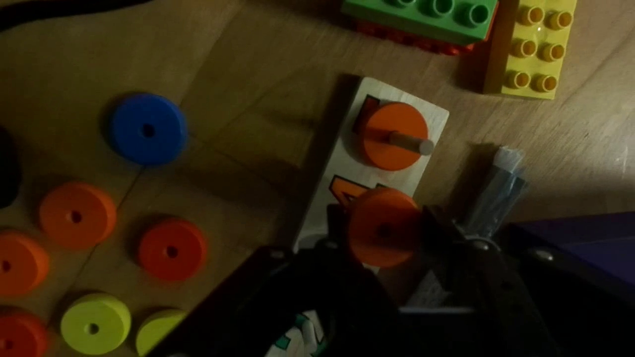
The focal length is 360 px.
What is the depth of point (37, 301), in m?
0.22
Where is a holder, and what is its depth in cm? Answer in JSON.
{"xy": [436, 114], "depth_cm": 21.1}
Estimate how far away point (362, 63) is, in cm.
20.7
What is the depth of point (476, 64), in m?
0.21
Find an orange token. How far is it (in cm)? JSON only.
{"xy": [386, 213], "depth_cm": 16.0}
